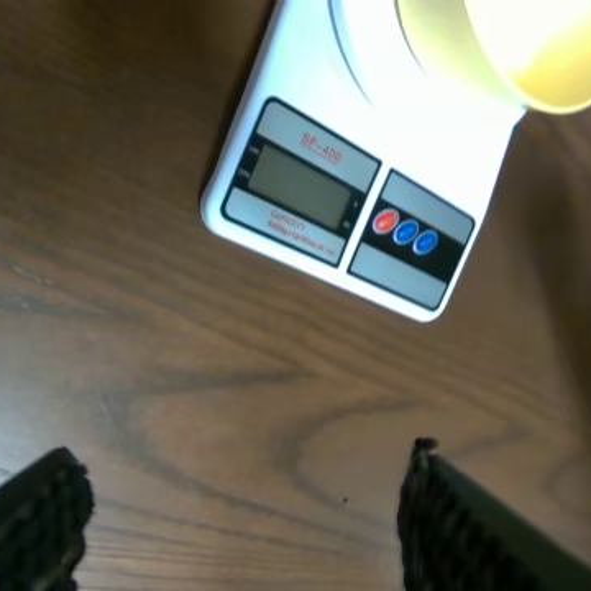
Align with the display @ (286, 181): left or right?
To center on the display @ (286, 181), the arm must translate right.
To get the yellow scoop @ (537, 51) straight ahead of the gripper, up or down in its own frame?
For pointing at the yellow scoop @ (537, 51), the required vertical shift in the tool frame is up.
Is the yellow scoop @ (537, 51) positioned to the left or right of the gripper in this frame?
For alignment with the yellow scoop @ (537, 51), the direction of travel is right.
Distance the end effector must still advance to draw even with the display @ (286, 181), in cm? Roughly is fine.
The fingertips would draw even with the display @ (286, 181) after a forward move of 16 cm.
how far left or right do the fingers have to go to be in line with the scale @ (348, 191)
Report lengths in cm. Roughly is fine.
With respect to the gripper tips, the lateral displacement of the scale @ (348, 191) is 5 cm right.
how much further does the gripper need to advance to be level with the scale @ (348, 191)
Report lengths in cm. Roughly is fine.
To be level with the scale @ (348, 191), the gripper must still advance 18 cm.
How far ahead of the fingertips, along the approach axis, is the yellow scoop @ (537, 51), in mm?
Moving straight along its axis, the tool tip reaches the level of the yellow scoop @ (537, 51) after 212 mm.
